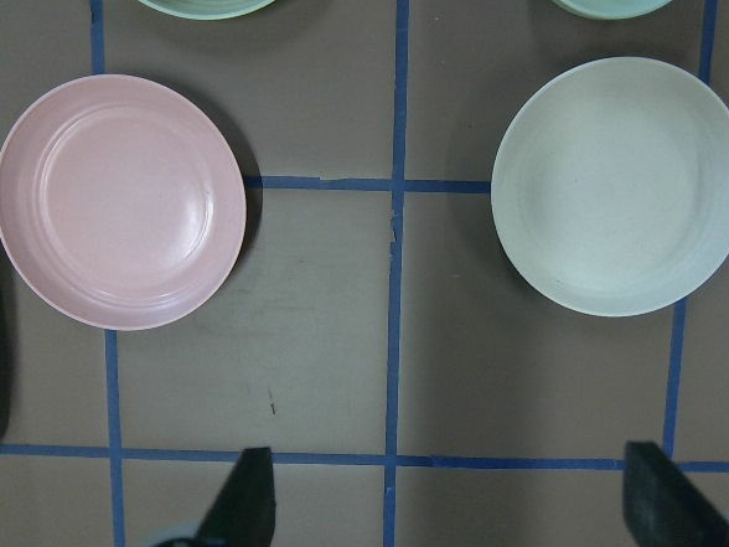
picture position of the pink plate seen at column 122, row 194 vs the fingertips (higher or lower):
higher
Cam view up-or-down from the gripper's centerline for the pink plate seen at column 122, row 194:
up
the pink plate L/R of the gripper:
left
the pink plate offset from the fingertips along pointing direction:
32.3 centimetres
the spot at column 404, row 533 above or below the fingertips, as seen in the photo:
below
